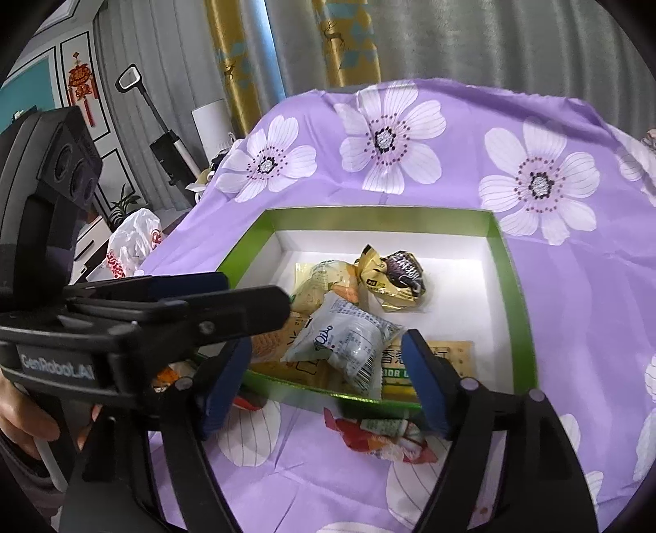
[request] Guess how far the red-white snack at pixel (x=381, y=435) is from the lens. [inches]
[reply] Looks like 4.8 in.
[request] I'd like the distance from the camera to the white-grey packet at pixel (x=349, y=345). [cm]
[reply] I'd estimate 16.2 cm.
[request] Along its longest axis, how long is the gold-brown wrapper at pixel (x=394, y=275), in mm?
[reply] 70 mm or so.
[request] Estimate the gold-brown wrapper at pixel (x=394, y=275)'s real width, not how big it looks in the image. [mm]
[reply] About 49 mm, judging by the image.
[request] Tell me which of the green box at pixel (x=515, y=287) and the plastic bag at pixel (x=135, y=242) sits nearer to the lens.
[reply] The green box is nearer the lens.
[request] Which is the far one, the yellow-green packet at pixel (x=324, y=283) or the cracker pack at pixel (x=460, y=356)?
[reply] Looks like the yellow-green packet.
